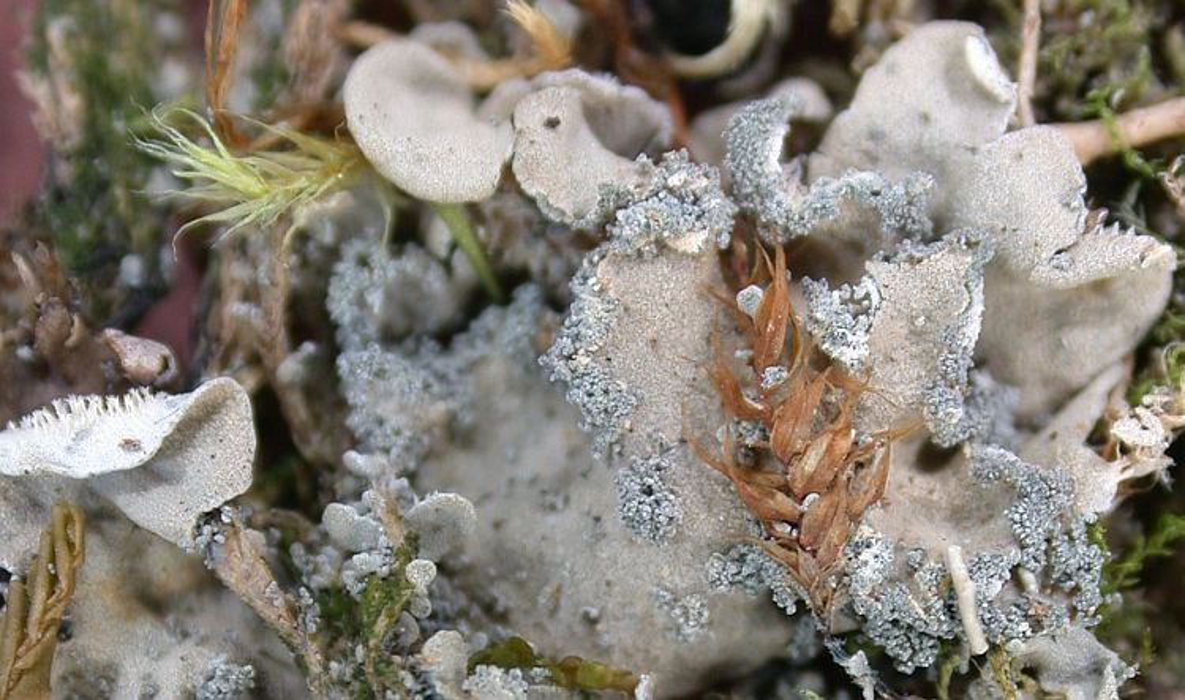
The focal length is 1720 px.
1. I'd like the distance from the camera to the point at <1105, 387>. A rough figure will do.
6 centimetres
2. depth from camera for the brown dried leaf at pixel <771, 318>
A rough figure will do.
6 centimetres
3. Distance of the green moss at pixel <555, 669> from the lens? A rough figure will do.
6 centimetres
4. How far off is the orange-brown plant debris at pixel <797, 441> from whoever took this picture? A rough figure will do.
6 centimetres
